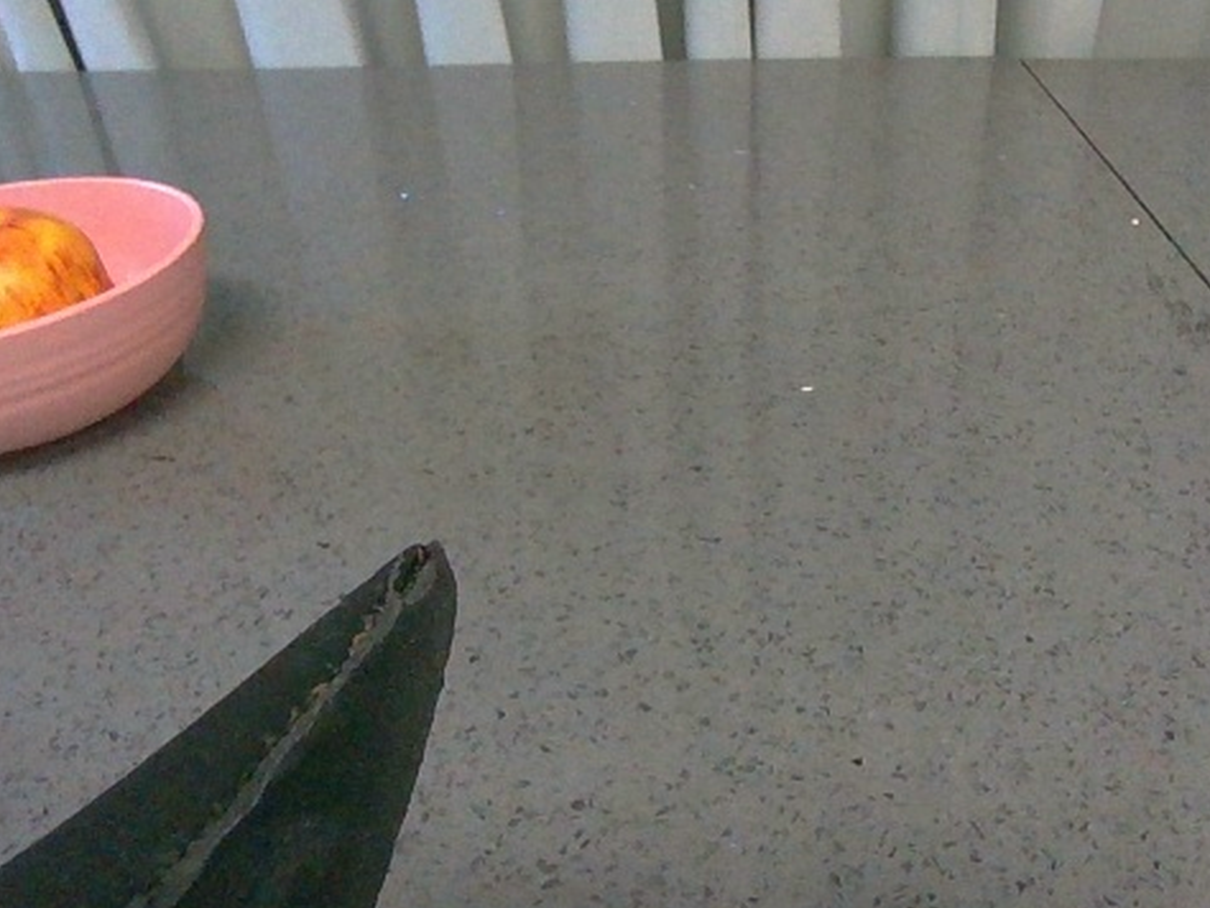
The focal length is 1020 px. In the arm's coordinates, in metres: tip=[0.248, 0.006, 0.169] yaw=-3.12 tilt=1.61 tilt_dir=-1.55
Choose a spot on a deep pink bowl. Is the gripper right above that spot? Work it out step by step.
Deep pink bowl: pixel (21, 386)
Where the gripper would land: below the picture
Gap right in the picture ≈ -0.219 m
Gap up in the picture ≈ 0.169 m
Picture right, in the arm's axes = (cos(yaw), sin(yaw)) = (cos(-3.12), sin(-3.12)) = (-1.000, -0.022)
Picture up, in the arm's axes = (-sin(yaw), cos(yaw)) = (0.022, -1.000)
Move = gap right × picture right + gap up × picture up = -0.219 × (-1.000, -0.022) + 0.169 × (0.022, -1.000) = (0.223, -0.164) m
Target = tip + move = (0.248, 0.006) + (0.223, -0.164) = (0.471, -0.158) m
Length of the move = √(0.223² + (-0.164)²) = 0.277 m
Lined up (within 0.02 m)? 0.277 ≥ 0.02, so no
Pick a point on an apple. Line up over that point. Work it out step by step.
Apple: pixel (11, 266)
Where the gripper would land: below the picture
Gap right in the picture ≈ -0.241 m
Gap up in the picture ≈ 0.209 m
Picture right, in the arm's axes = (cos(yaw), sin(yaw)) = (cos(-3.12), sin(-3.12)) = (-1.000, -0.022)
Picture up, in the arm's axes = (-sin(yaw), cos(yaw)) = (0.022, -1.000)
Move = gap right × picture right + gap up × picture up = -0.241 × (-1.000, -0.022) + 0.209 × (0.022, -1.000) = (0.246, -0.204) m
Target = tip + move = (0.248, 0.006) + (0.246, -0.204) = (0.494, -0.198) m
Length of the move = √(0.246² + (-0.204)²) = 0.320 m
Lined up to begin with (within 0.02 m)? 0.320 ≥ 0.02, so no
